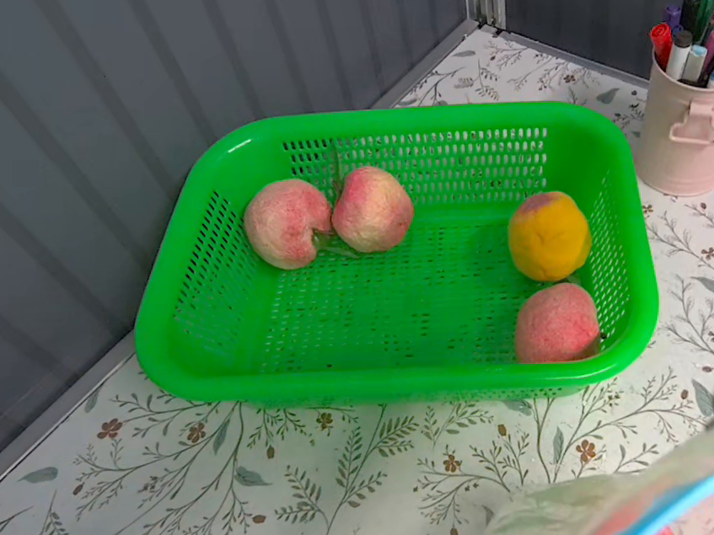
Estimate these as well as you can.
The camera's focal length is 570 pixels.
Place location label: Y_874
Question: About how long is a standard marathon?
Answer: About 42.2 kilometres

Question: I want to know how far the single green plastic basket near [389, 388] is from the camera.
Answer: About 37.2 cm from the camera.

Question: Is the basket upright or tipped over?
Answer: Upright

Question: At what distance from the camera does the spot at [643, 230] appear?
Answer: I'd say 39.1 cm.

Question: What's the camera depth reading for the spot at [492, 269]?
Answer: I'd estimate 51.8 cm.

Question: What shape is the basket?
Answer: It is a rectangle with rounded corners.

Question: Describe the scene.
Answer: A green plastic basket holding four peach-like fruits sits on a surface with a floral pattern. A pink cup of pens and markers stands to the right, and a grey ridged panel is behind. Something blurry and partly see-through is at the bottom right corner.

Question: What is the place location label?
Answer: Y_874

Question: How far does the spot at [409, 271] lie from the point of view of this shot?
Answer: Depth: 54.0 cm.

